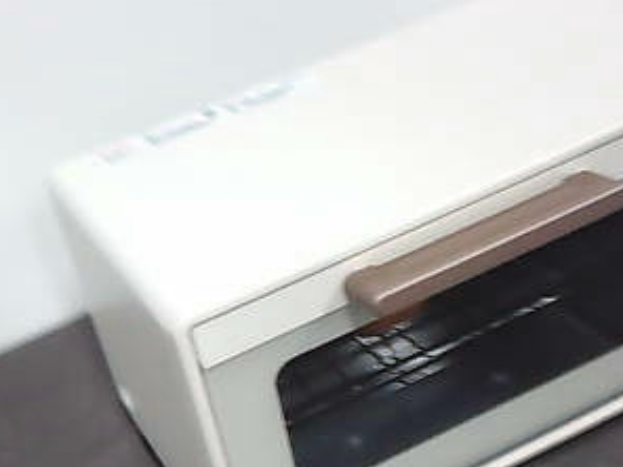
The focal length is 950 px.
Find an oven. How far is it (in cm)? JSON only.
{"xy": [445, 257], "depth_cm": 41.4}
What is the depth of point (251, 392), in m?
0.441
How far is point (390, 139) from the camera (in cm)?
48.7
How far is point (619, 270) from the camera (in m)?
0.510
